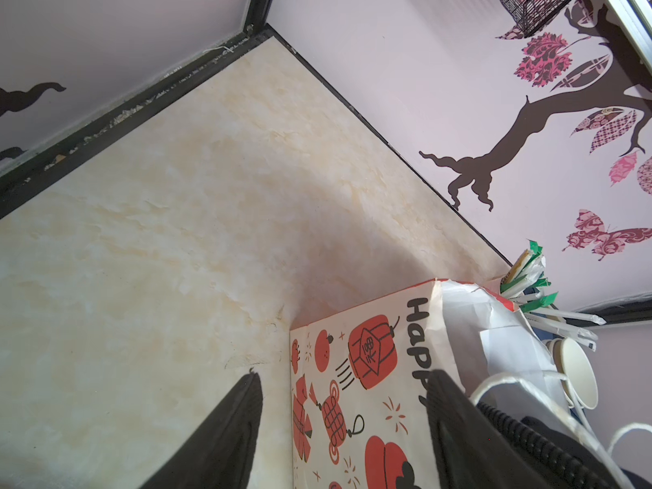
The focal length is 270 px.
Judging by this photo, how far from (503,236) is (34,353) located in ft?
3.058

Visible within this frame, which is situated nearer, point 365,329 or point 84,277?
point 365,329

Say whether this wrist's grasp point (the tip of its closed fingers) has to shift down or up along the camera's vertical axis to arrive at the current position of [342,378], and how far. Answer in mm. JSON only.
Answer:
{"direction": "down", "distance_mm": 73}

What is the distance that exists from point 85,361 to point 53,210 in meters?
0.151

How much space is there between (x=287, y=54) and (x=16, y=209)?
0.497m

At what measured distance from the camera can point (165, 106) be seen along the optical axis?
40.7 centimetres

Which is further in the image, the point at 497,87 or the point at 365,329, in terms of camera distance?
the point at 497,87

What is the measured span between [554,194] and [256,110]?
702mm

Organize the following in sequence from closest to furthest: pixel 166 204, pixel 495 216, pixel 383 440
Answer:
pixel 383 440 < pixel 166 204 < pixel 495 216

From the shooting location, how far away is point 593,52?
16.78 inches

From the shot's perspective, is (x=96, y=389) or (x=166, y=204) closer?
(x=96, y=389)

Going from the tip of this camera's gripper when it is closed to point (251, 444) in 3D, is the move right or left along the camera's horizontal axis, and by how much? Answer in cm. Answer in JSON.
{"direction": "left", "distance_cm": 3.0}

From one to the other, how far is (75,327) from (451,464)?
34.7 cm

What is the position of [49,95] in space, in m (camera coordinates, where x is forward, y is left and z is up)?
(0.323, 0.313, 0.158)

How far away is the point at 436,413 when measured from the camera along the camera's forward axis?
89 millimetres

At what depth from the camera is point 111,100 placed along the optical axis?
0.402 metres

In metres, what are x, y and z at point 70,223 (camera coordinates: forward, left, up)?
(0.307, 0.271, 0.022)

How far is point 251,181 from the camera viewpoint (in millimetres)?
431

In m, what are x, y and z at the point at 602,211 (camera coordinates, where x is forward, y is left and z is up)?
(0.613, -0.664, 0.073)

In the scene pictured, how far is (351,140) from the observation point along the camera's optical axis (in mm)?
582

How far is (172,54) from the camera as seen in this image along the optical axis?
450 mm

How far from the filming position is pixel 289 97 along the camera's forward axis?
530 mm

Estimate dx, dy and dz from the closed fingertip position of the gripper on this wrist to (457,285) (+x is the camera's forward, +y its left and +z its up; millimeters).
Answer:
(113, -97, 17)

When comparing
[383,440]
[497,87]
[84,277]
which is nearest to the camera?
[383,440]

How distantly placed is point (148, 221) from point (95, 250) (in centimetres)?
5.7

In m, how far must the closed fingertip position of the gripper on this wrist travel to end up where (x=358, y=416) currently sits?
0.168

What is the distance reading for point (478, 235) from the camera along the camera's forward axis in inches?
30.75
